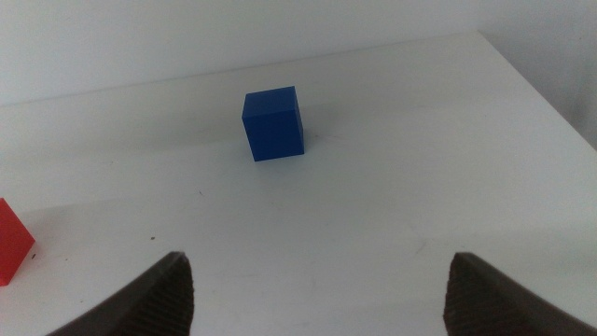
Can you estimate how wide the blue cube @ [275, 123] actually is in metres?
0.054
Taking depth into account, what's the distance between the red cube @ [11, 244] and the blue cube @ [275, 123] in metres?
0.244
